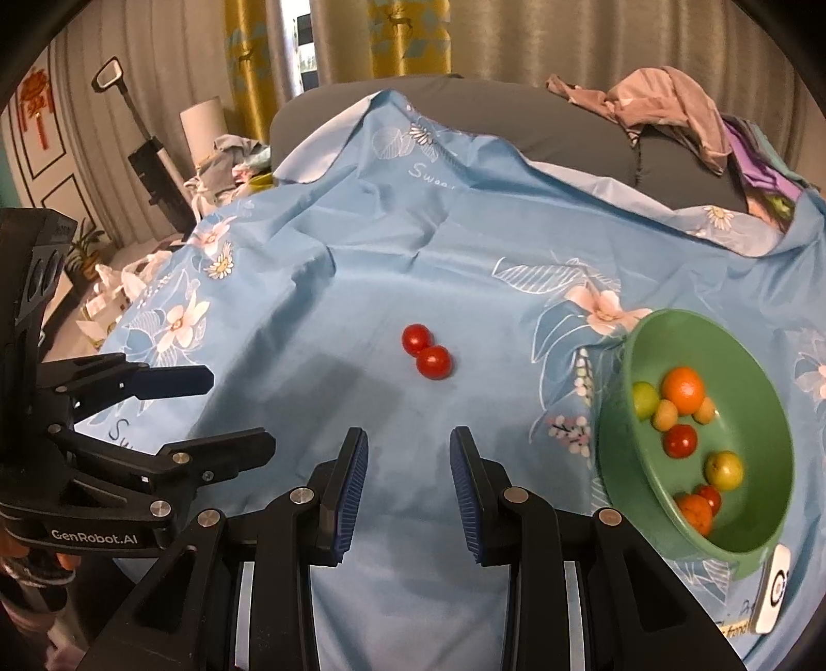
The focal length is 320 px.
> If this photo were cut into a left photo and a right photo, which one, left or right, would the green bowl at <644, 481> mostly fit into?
right
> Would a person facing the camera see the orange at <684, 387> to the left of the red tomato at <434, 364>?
yes
